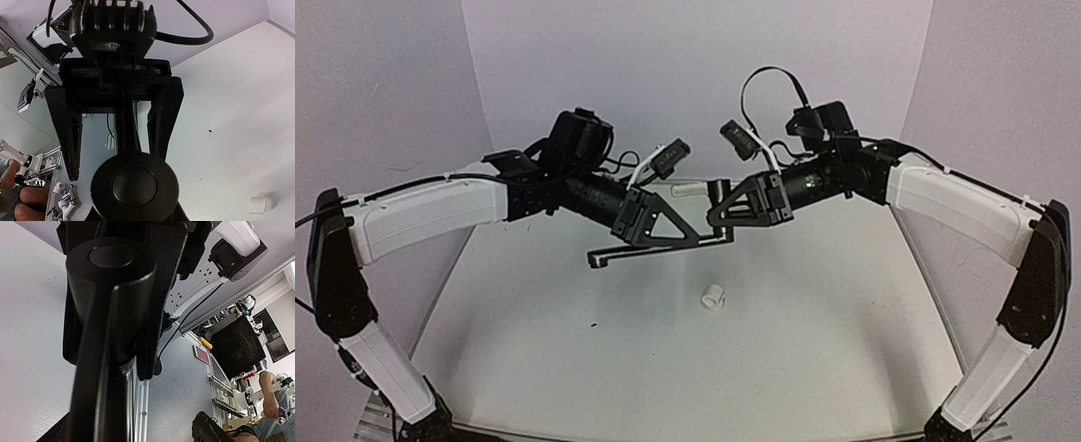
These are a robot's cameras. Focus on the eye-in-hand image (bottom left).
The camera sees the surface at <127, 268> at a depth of 0.051 meters.
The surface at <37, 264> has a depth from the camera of 0.443 meters.
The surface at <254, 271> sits 0.599 meters from the camera.
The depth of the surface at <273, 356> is 3.905 meters.
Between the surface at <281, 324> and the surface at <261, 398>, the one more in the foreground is the surface at <261, 398>.
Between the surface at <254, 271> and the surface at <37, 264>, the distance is 0.781 meters.
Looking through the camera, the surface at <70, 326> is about 0.071 meters away.
